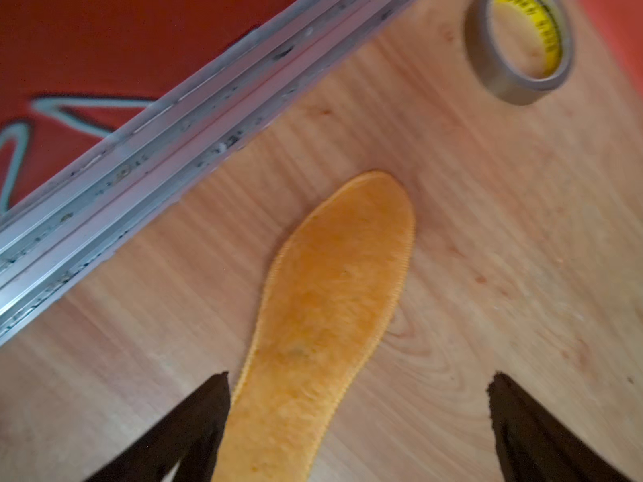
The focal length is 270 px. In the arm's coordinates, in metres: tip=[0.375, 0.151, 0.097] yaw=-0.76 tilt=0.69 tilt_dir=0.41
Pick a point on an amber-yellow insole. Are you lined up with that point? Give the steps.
Amber-yellow insole: at (340, 266)
Going straight down, the gripper lands at: (318, 340)
Gap right in the image ≈ 0.013 m
Gap up in the image ≈ 0.043 m
Image right, in the arm's axes = (cos(yaw), sin(yaw)) = (cos(-0.76), sin(-0.76)) = (0.725, -0.689)
Image up, in the arm's axes = (-sin(yaw), cos(yaw)) = (0.689, 0.725)
Move = gap right × image right + gap up × image up = 0.013 × (0.725, -0.689) + 0.043 × (0.689, 0.725) = (0.039, 0.022) m
Target = tip + move = (0.375, 0.151) + (0.039, 0.022) = (0.414, 0.173) m
Distance to move = √(0.039² + 0.022²) = 0.045 m
Lined up (within 0.02 m)? 0.045 ≥ 0.02, so no
